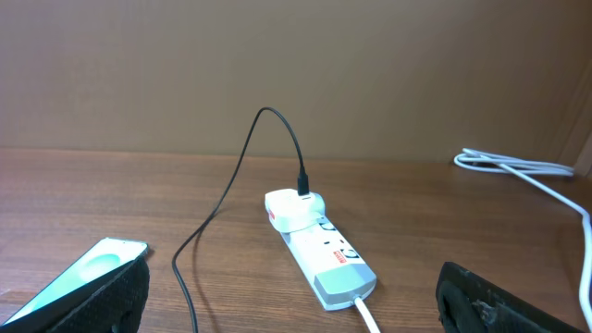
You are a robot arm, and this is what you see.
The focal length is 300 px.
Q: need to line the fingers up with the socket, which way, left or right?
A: right
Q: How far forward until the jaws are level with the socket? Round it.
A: ~0.21 meters
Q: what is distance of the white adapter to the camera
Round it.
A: ~0.37 meters
